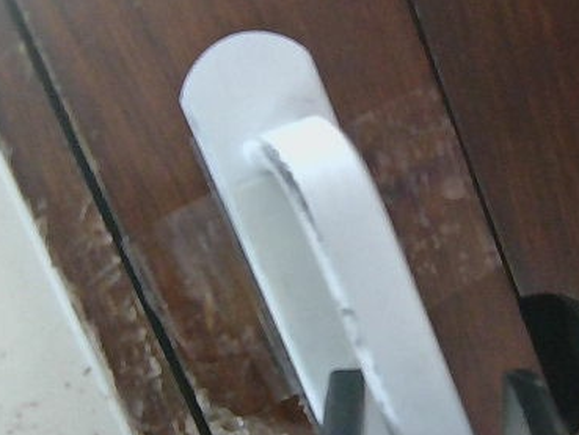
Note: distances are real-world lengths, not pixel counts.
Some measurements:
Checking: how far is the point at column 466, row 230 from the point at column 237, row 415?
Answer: Roughly 6.6 cm.
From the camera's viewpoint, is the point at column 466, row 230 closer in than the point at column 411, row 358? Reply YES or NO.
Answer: NO.
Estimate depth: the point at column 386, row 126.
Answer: Roughly 16.5 cm.
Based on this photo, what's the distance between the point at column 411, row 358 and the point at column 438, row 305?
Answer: Roughly 4.1 cm.
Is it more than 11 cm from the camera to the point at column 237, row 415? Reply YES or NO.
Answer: YES.
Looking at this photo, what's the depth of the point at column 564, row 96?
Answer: Roughly 17.5 cm.
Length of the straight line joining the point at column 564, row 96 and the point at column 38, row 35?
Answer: Roughly 11.9 cm.
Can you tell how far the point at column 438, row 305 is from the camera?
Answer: Roughly 16.9 cm.
